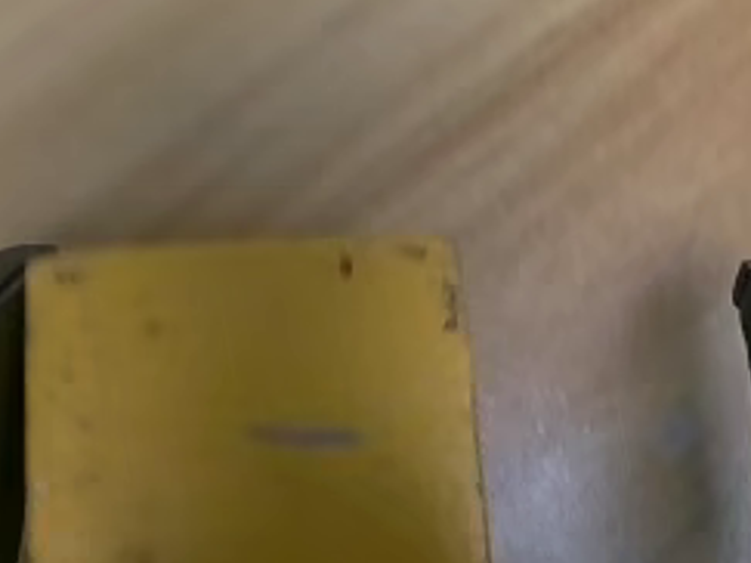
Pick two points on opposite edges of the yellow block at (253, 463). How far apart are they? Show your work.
True span ≈ 3.6 cm
Opposite edges: (27, 476), (478, 451)
Span in the image = sqrt((478 - 27)^2 + (476 - 451)^2) = 452 px
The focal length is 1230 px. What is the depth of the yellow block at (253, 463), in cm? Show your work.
Depth = focal length * true span / span in the image = 1230 * 3.6 / 452 = 9.8 cm
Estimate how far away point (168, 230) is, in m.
0.145
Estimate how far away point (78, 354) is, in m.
0.100
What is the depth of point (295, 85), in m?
0.148
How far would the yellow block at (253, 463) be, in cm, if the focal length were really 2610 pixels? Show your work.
Depth = focal length * true span / span in the image = 2610 * 3.6 / 452 = 20.8 cm
